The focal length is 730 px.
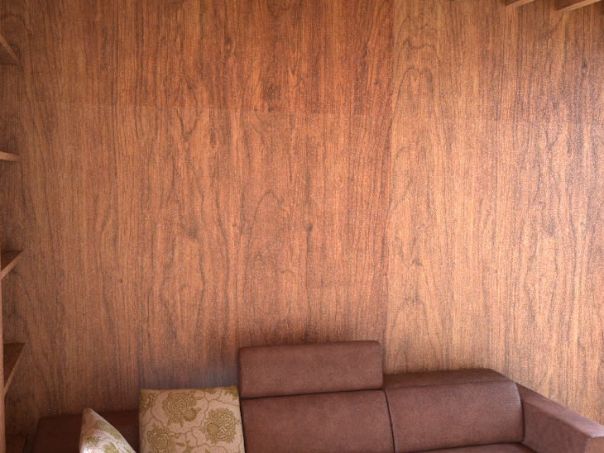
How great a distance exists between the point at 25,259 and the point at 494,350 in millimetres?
2204

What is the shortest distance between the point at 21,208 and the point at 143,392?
88 centimetres

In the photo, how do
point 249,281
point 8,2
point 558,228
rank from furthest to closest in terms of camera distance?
point 558,228 > point 249,281 > point 8,2

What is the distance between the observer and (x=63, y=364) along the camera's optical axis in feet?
10.1

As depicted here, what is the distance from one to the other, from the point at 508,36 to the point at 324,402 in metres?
1.91

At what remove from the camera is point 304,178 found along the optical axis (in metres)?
3.28

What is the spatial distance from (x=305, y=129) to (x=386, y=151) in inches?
15.6

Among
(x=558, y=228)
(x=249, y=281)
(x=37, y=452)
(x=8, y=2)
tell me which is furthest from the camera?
(x=558, y=228)

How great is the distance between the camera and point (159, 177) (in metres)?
3.11

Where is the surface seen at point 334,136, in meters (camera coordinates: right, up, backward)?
(0.15, 0.40, -3.30)

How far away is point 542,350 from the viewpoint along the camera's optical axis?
3659 millimetres

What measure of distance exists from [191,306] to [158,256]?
26 cm

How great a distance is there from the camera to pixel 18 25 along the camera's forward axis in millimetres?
2936

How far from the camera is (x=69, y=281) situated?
305cm

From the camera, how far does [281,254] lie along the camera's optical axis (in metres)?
3.27

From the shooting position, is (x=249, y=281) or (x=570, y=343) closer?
(x=249, y=281)

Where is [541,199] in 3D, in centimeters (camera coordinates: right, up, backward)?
(118, 13, -360)

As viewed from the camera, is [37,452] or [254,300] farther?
[254,300]

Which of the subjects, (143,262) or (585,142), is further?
(585,142)

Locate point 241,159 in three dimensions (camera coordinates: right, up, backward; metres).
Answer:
(-0.26, 0.29, -3.20)

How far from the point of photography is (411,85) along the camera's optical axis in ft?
11.1

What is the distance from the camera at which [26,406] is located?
9.97ft

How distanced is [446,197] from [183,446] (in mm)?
1641
